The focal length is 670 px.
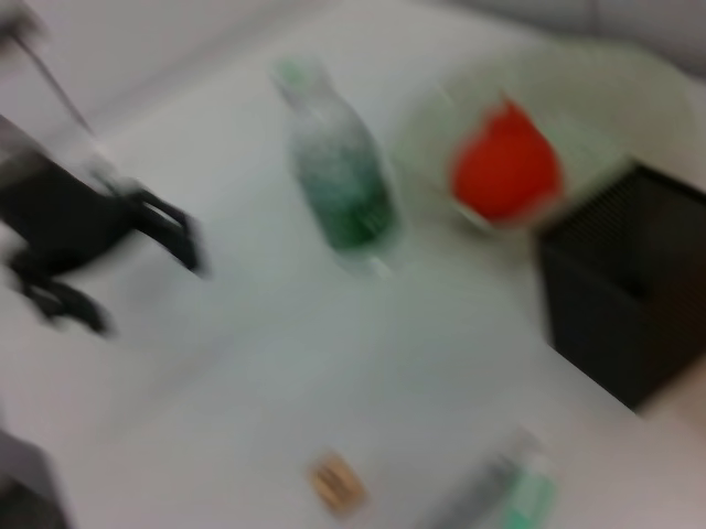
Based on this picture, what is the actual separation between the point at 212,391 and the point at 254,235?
0.524 ft

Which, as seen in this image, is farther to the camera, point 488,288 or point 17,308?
point 17,308

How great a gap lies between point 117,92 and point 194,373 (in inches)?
19.77

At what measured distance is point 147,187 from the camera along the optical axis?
691 millimetres

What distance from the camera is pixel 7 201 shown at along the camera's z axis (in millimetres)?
418

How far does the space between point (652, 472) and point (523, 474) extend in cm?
6.5

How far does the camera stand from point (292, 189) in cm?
61.4

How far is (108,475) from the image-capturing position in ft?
1.472

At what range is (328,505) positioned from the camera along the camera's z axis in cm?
38.3

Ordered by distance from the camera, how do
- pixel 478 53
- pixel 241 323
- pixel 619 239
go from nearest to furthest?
pixel 619 239, pixel 241 323, pixel 478 53

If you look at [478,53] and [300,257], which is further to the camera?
[478,53]

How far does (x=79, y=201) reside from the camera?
1.414 ft

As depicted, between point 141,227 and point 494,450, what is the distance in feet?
0.870

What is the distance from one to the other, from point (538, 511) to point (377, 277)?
0.206 meters

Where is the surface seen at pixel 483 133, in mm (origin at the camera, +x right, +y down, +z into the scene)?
(88, -95, 479)

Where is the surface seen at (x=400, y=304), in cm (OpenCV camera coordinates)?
(2.9, 2.7, 47.3)

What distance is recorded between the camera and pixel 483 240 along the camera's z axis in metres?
0.493

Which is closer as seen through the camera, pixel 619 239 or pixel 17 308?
pixel 619 239

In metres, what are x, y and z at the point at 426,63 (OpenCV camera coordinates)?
(0.069, -0.214, 0.705)

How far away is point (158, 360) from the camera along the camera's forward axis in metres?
0.508

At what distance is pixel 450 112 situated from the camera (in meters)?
0.567

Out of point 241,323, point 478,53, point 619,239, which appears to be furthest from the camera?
point 478,53

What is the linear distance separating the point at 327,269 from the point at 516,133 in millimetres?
173
